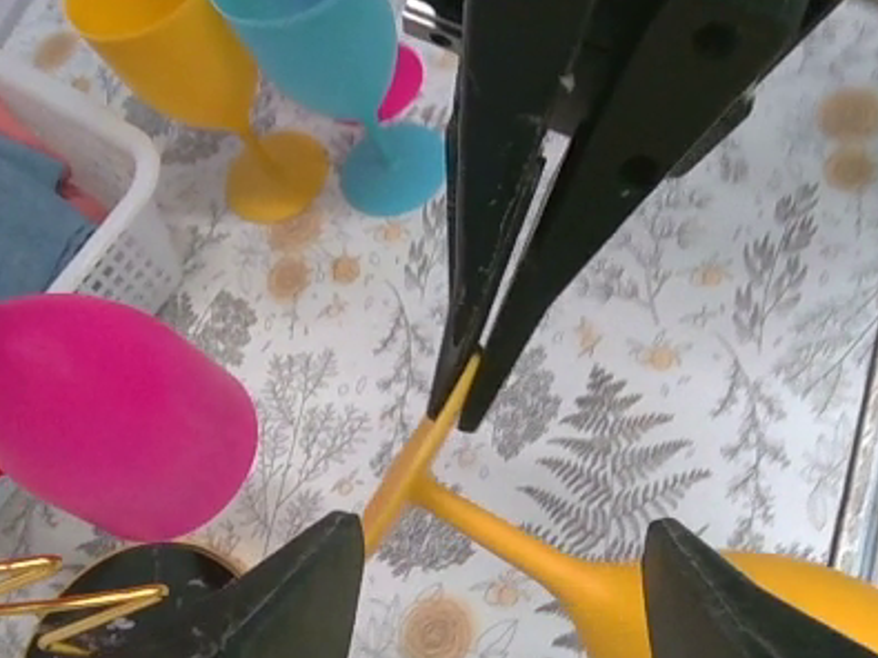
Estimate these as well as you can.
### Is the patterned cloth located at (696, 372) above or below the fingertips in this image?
Above.

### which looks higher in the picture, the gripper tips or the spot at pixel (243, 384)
The spot at pixel (243, 384).

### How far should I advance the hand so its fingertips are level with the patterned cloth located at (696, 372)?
0.246m.

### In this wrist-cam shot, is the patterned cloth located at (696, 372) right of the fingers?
Yes.

